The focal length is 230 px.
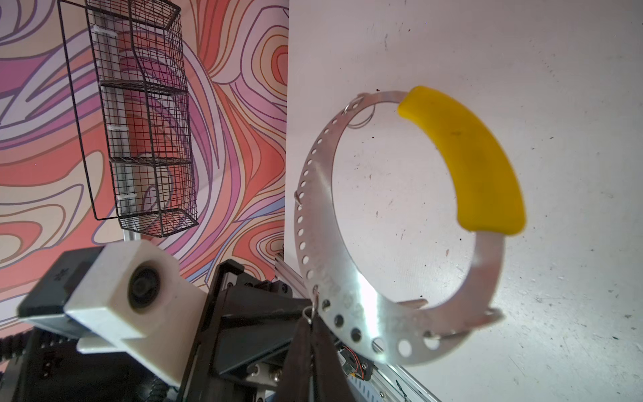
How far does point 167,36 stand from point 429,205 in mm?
595

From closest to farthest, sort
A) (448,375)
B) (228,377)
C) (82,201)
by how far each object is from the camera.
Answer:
(228,377) < (448,375) < (82,201)

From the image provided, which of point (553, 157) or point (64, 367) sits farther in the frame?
point (553, 157)

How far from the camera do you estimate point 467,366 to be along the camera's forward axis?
30.6 centimetres

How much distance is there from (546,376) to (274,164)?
0.638 meters

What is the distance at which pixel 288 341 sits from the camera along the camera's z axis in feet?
0.397

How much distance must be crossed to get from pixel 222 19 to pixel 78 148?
406 mm

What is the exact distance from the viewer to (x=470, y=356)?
0.992 ft

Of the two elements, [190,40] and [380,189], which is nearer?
[380,189]

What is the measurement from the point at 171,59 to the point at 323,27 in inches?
13.11

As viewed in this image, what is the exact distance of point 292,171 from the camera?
2.046 feet

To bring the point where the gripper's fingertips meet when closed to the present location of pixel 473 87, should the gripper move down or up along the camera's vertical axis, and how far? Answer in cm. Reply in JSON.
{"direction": "up", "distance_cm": 17.9}

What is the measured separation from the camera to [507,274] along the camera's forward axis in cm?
26.3

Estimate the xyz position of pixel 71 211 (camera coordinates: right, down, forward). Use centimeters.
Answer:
(-47.4, 2.1, 44.8)

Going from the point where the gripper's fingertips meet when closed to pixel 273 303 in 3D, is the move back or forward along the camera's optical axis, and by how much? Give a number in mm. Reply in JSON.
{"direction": "forward", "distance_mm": 43}

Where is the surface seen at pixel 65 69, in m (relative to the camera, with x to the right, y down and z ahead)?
(-0.442, -0.224, 0.408)

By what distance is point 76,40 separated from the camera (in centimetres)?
39.8

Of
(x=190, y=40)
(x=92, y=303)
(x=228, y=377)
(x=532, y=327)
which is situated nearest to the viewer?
(x=92, y=303)

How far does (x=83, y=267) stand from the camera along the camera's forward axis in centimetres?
9.4

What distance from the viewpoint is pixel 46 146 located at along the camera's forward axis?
41.3 centimetres

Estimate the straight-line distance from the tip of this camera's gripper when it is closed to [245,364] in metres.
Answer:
0.055

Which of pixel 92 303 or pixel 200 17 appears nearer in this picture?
pixel 92 303

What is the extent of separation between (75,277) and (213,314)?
0.245 ft

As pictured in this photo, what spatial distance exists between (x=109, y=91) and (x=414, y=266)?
62.2 cm

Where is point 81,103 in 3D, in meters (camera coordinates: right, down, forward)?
(-0.423, -0.170, 0.419)

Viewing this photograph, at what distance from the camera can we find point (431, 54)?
1.013ft

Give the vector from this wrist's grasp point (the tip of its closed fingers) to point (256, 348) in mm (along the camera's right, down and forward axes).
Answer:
(-28, 26, 29)
